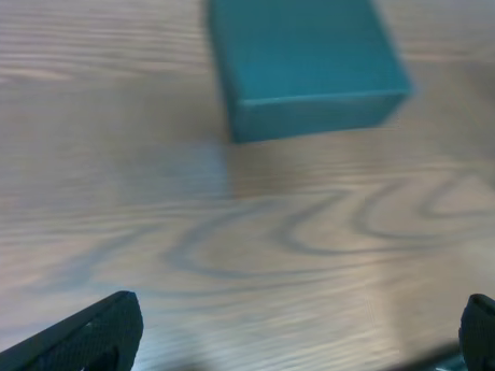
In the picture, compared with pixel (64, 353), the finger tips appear higher.
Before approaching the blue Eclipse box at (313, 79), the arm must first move 0.016 m right and 0.014 m up.
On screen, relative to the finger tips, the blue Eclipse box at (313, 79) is higher.
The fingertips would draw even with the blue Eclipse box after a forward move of 0.301 m.
